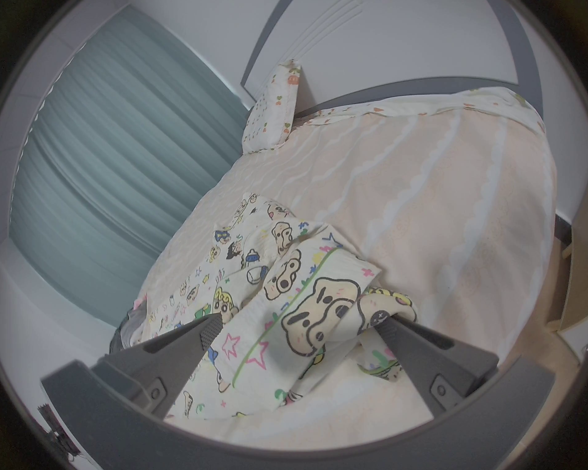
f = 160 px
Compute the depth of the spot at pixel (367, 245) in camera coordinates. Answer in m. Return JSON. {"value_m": 0.141}
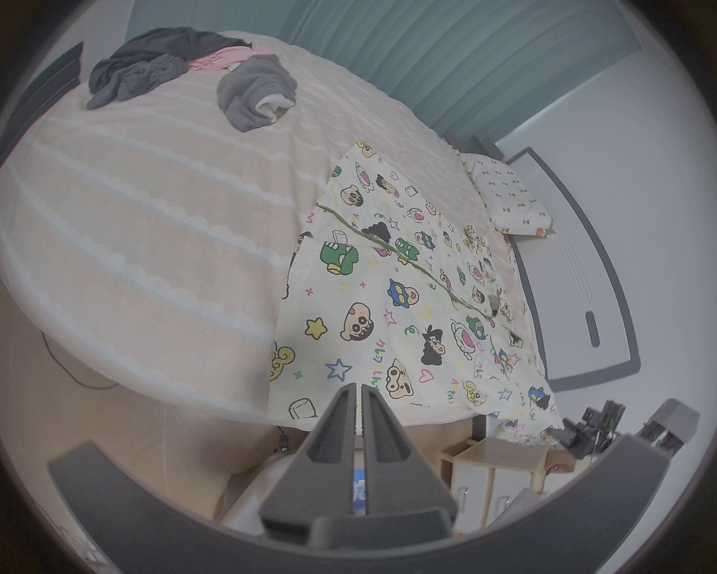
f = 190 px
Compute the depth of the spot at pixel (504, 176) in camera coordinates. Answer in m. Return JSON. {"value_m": 0.890}
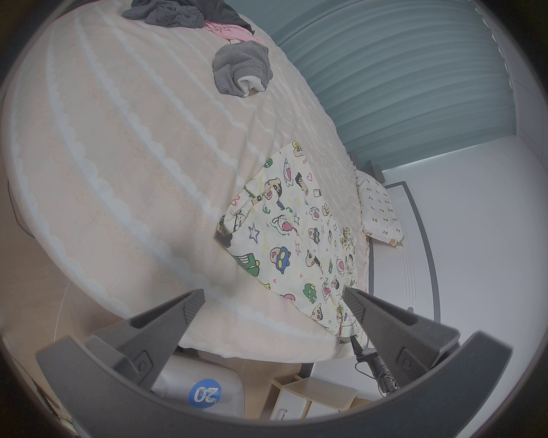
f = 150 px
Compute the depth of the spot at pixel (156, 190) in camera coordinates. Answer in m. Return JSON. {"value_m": 0.135}
